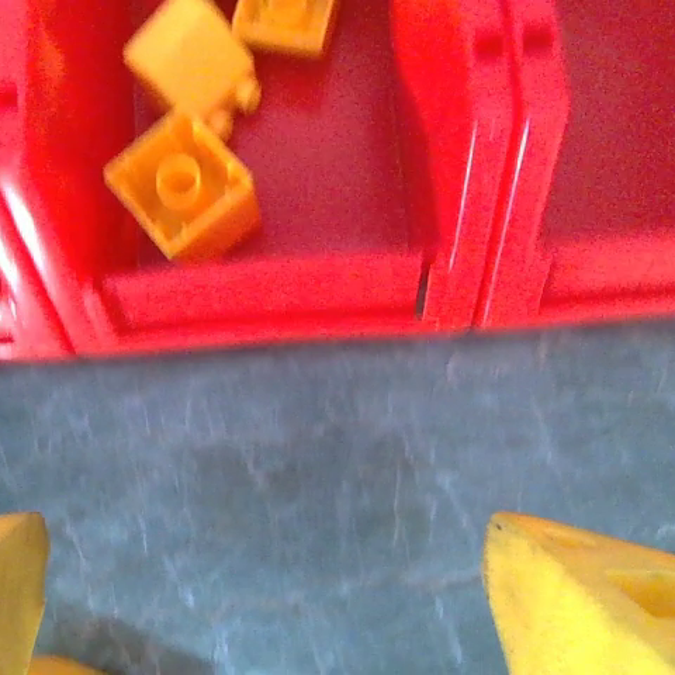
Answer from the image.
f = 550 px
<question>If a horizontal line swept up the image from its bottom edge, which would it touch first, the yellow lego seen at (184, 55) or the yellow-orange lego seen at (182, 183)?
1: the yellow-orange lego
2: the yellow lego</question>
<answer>1: the yellow-orange lego</answer>
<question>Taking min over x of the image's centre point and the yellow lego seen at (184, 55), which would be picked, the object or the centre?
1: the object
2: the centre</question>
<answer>1: the object</answer>
